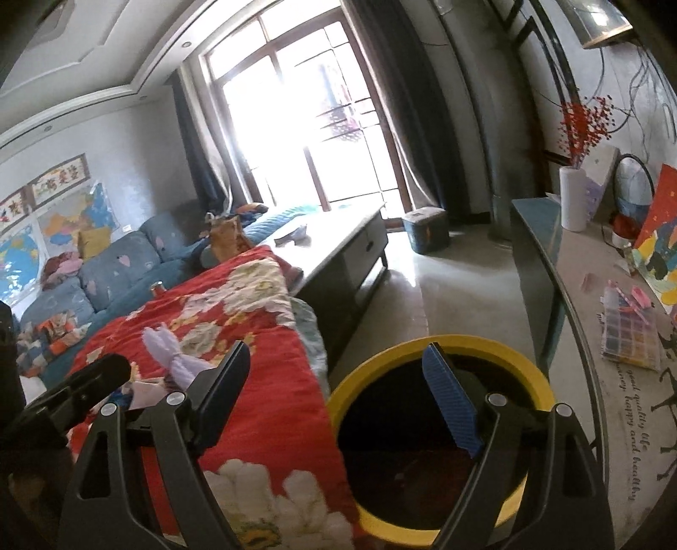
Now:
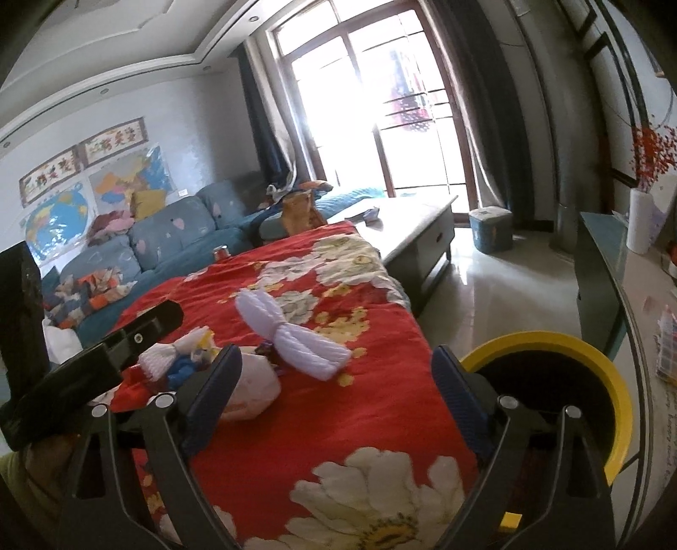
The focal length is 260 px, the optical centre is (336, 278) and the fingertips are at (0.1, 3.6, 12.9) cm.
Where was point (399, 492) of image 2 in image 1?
[260, 499]
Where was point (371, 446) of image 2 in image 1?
[237, 458]
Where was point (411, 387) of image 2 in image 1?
[278, 406]
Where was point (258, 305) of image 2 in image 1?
[157, 341]
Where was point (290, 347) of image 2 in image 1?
[180, 375]
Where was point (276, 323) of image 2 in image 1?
[172, 355]
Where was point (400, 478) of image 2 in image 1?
[260, 487]
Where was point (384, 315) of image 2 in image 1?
[270, 339]
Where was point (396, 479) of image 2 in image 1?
[257, 488]
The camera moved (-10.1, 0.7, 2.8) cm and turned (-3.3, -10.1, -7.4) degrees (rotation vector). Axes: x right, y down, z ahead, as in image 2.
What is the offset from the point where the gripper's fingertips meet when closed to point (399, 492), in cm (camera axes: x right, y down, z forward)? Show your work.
In image 1: (260, 499)
Lens distortion: too large to triangulate
Depth ~ 13.5 cm
Right of the camera ~ 4.5 cm
Down from the camera ~ 15.3 cm
From the fingertips = (right, down, depth) - fingertips = (4.5, 15.3, 13.5) - (0.1, 3.6, 12.9) = (4.4, 11.7, 0.6) cm
Between the fingers? no
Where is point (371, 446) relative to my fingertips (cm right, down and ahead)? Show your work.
In image 1: (237, 458)
Lens distortion: too large to triangulate
Depth ~ 17.2 cm
Right of the camera ~ 2.8 cm
Down from the camera ~ 13.2 cm
From the fingertips = (right, down, depth) - fingertips = (2.8, 13.2, 17.2) - (0.1, 3.6, 12.9) = (2.7, 9.6, 4.3) cm
Between the fingers? no
